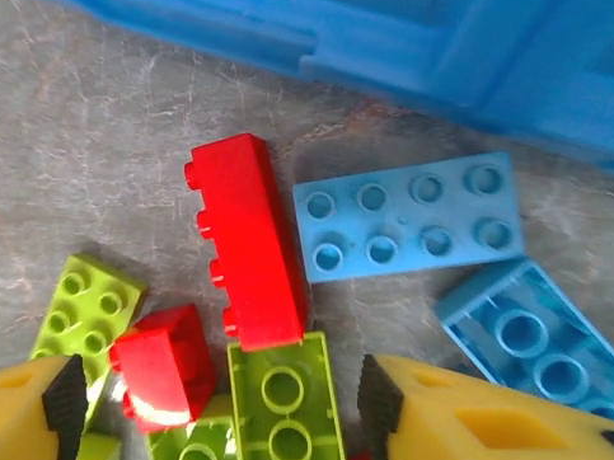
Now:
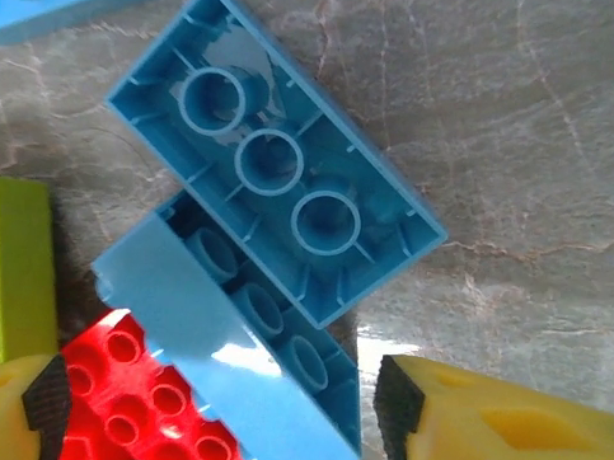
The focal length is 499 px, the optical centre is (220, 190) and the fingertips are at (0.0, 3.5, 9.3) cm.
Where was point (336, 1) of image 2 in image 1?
[595, 271]
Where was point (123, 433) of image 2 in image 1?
out of view
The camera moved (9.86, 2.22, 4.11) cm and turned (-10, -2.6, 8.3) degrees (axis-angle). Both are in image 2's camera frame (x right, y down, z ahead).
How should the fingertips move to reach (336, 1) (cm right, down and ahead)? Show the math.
Match in image 1: (595, 271)
Lens distortion: small
With the camera's turn undone = (595, 271) rotated by (10, 2.6, -8.3) degrees = (632, 127)
Shift in x = 632 − 336 = 296 px
Pixels from centre = 632 − 220 = 412 px
Depth = (focal length × move right − pixels from centre × move ahead) / shift = (499 × 9.86 − 412 × 4.11) / 296 = (4920.14 − 1693.32) / 296 = 3226.82 / 296 = 10.9 cm
Right of the camera = (x − centre x) × depth / focal length = (336 − 220) × 10.9 / 499 = 2.5 cm
Down from the camera = (y − centre y) × depth / focal length = (1 − 190) × 10.9 / 499 = -4.1 cm
Offset = (right, down, depth) − fingertips = (2.5, -4.1, 10.9) − (0.0, 3.5, 9.3) = (2.5, -7.6, 1.6) cm
Between the fingers? no
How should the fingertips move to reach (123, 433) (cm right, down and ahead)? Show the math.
Match in image 1: out of view, so can't triangulate
Estimated depth ≈ 12.2 cm
Right of the camera = (x − centre x) × depth / focal length = (123 − 220) × 12.2 / 499 = -2.4 cm
Down from the camera = (y − centre y) × depth / focal length = (433 − 190) × 12.2 / 499 = 5.9 cm
Offset = (right, down, depth) − fingertips = (-2.4, 5.9, 12.2) − (0.0, 3.5, 9.3) = (-2.4, 2.4, 2.9) cm
Between the fingers? no
